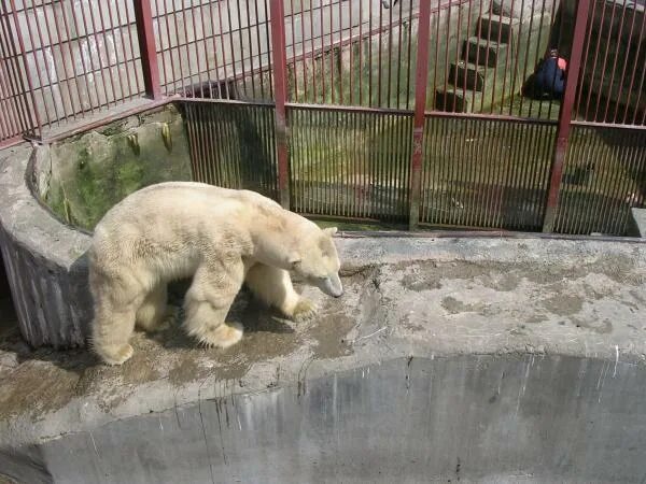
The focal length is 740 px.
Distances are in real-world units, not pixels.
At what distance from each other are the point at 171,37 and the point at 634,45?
6.14m

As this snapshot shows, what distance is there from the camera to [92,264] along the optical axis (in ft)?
14.4

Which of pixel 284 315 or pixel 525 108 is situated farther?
pixel 525 108

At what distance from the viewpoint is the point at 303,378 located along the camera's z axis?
4.38 meters

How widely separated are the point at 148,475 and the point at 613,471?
2993 millimetres

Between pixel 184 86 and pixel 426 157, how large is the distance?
8.70 ft

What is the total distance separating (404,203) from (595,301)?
3.23 m

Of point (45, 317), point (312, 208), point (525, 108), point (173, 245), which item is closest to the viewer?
point (173, 245)

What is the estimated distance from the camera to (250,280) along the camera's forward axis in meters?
4.73

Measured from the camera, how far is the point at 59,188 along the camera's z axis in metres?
6.80

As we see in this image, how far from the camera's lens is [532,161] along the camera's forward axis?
7281 mm

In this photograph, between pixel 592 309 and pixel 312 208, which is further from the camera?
pixel 312 208

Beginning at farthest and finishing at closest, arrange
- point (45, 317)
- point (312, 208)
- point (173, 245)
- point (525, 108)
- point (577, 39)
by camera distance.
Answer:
point (525, 108) > point (312, 208) > point (577, 39) > point (45, 317) > point (173, 245)

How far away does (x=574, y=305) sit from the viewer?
4.67m

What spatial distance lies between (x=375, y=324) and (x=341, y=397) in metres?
0.49

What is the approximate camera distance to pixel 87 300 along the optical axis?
4.78m

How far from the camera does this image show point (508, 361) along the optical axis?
14.2 feet

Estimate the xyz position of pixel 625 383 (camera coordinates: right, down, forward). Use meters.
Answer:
(1.79, 0.84, 4.37)

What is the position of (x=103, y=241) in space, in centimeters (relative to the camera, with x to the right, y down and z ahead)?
(-128, 0, 431)

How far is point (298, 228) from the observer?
4.20m

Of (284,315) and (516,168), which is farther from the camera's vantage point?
(516,168)

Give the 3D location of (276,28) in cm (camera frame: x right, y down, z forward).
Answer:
(-44, -199, 685)

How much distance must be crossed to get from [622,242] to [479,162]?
238 centimetres
